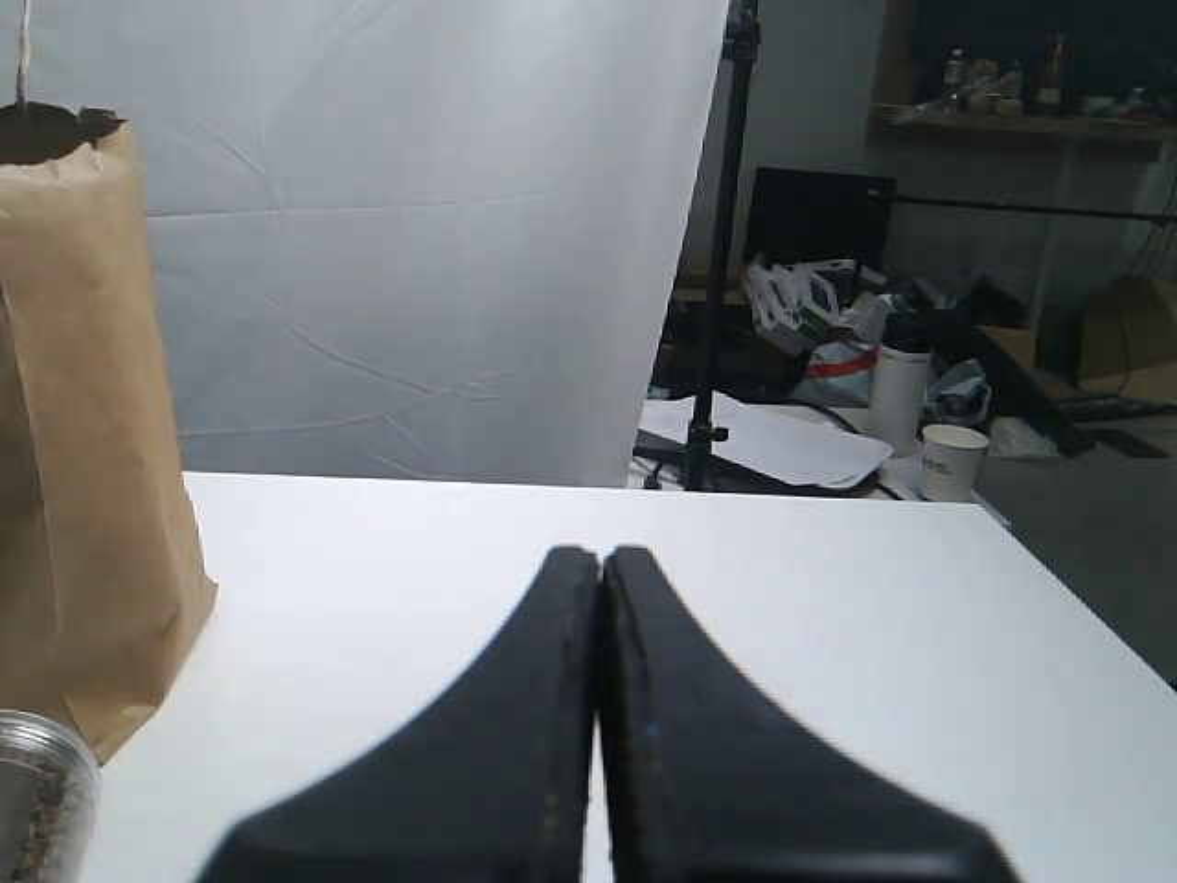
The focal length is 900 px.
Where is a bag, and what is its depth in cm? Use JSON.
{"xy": [74, 422], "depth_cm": 34.4}
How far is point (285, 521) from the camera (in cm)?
61.8
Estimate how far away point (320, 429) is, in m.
1.040
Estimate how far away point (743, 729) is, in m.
0.073
